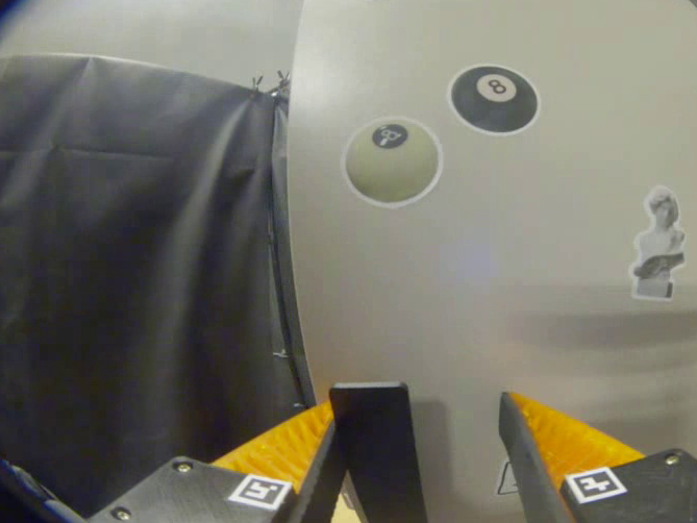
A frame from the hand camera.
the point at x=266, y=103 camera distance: 43 inches
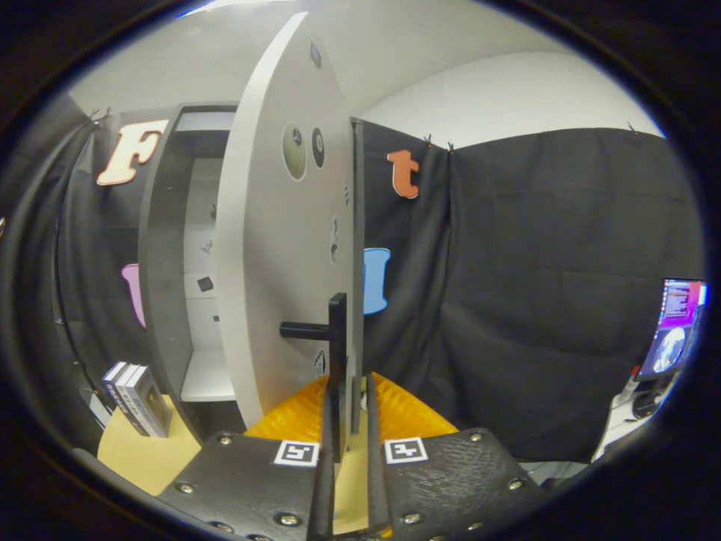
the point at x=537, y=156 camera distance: 34 inches
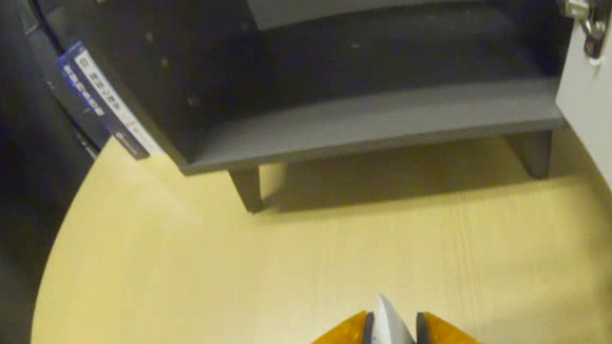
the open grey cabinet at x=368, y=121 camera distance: 11 inches
